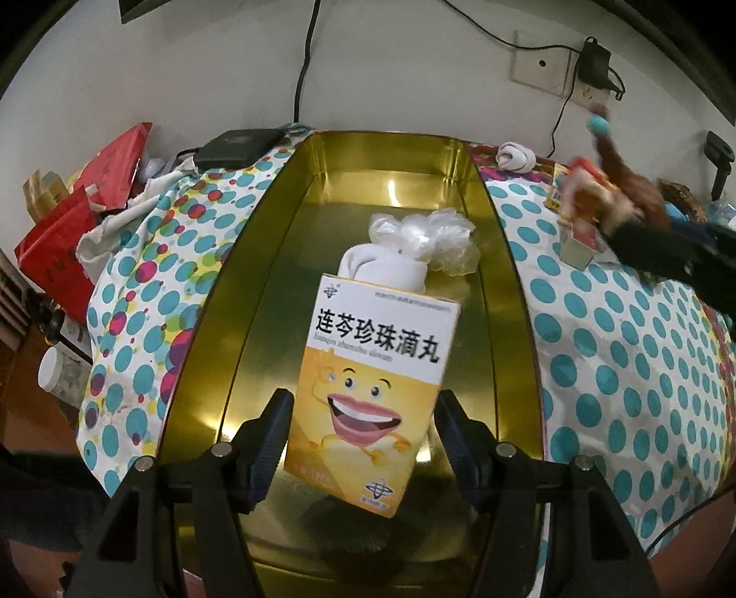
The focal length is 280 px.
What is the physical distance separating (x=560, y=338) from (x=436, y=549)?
0.517 feet

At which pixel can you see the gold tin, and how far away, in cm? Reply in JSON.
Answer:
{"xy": [520, 295], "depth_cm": 12.0}

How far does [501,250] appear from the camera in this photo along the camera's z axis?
14.6 cm

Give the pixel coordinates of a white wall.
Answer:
(193, 78)

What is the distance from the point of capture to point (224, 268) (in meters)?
0.137

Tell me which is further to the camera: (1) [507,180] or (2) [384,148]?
(1) [507,180]

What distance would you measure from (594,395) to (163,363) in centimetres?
30.3

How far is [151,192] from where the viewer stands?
26.6cm

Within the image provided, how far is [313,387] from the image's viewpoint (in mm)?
101

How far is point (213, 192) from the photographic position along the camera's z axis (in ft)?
0.888

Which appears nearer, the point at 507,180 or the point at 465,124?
the point at 507,180

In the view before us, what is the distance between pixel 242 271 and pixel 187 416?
0.089m

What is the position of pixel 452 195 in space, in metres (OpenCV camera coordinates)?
(0.086, -0.116, 0.244)

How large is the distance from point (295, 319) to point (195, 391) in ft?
0.264

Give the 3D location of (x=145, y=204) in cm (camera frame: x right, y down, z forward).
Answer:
(-27.8, -14.3, 26.0)

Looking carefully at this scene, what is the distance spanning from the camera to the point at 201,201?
0.263 m

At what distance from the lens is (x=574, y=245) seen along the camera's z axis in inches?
7.34

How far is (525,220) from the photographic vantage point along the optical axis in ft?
0.769

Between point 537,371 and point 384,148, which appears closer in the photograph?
point 537,371
